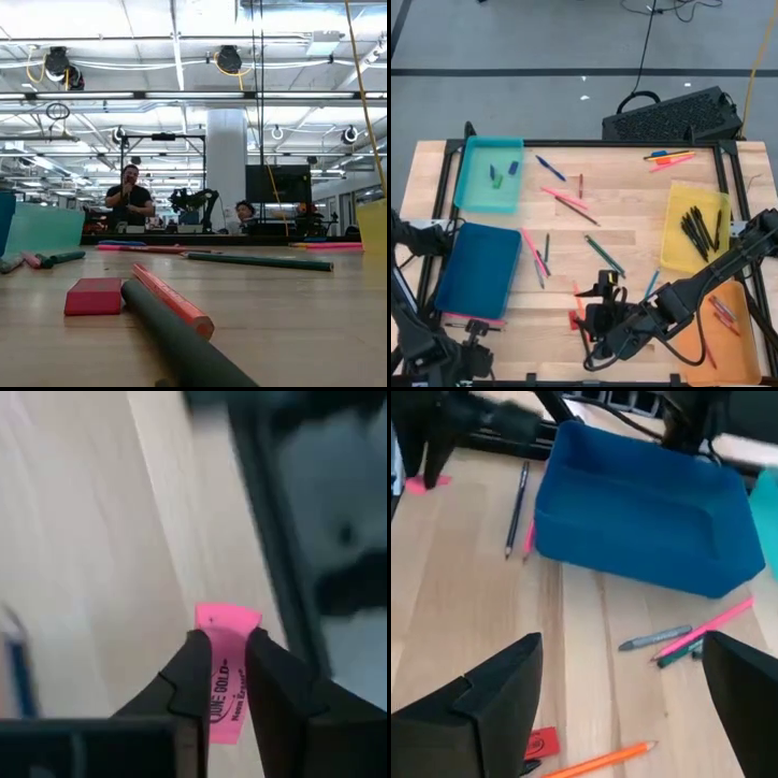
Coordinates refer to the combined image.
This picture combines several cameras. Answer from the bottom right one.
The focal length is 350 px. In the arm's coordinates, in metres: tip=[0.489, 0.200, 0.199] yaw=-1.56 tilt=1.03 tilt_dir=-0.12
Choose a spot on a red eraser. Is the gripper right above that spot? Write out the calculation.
Red eraser: pixel (540, 743)
Going straight down, the gripper lands at: (547, 768)
Gap right in the picture ≈ -0.007 m
Gap up in the picture ≈ 0.016 m
Picture right, in the arm's axes = (cos(yaw), sin(yaw)) = (cos(-1.56), sin(-1.56)) = (0.011, -1.000)
Picture up, in the arm's axes = (-sin(yaw), cos(yaw)) = (1.000, 0.011)
Move = gap right · picture right + gap up · picture up = -0.007 · (0.011, -1.000) + 0.016 · (1.000, 0.011) = (0.016, 0.007) m
New position = tip + move = (0.489, 0.200) + (0.016, 0.007) = (0.505, 0.207) m
Length of the move = √(0.016² + 0.007²) = 0.017 m
Lined up (within 0.02 m)? 0.017 < 0.02, so yes
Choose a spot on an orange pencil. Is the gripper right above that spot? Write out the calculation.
Orange pencil: pixel (597, 761)
Going straight down, the gripper lands at: (547, 768)
Gap right in the picture ≈ 0.040 m
Gap up in the picture ≈ 0.007 m
Picture right, in the arm's axes = (cos(yaw), sin(yaw)) = (cos(-1.56), sin(-1.56)) = (0.011, -1.000)
Picture up, in the arm's axes = (-sin(yaw), cos(yaw)) = (1.000, 0.011)
Move = gap right · picture right + gap up · picture up = 0.040 · (0.011, -1.000) + 0.007 · (1.000, 0.011) = (0.007, -0.040) m
New position = tip + move = (0.489, 0.200) + (0.007, -0.040) = (0.496, 0.160) m
Length of the move = √(0.007² + (-0.040)²) = 0.041 m
Lined up (within 0.02 m)? 0.041 ≥ 0.02, so no
